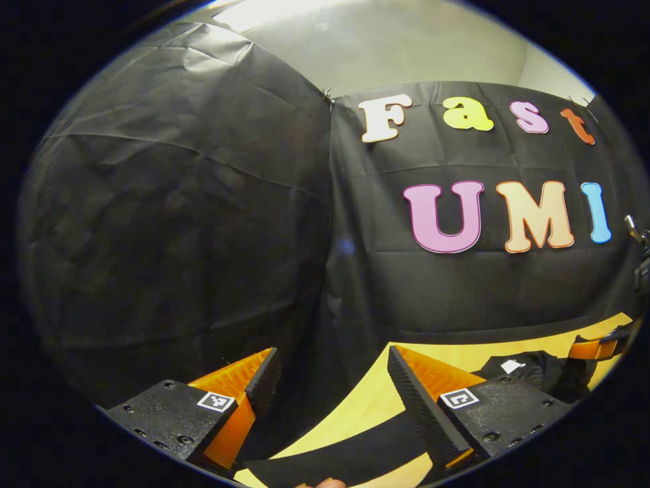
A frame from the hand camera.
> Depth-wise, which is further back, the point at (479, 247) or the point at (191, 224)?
The point at (479, 247).
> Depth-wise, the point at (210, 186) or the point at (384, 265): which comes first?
The point at (210, 186).
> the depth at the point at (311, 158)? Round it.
Around 31 inches.
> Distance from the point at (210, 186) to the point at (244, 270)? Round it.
Around 9 inches.
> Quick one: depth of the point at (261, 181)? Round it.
Around 21 inches.
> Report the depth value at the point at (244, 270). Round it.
Around 18 inches.
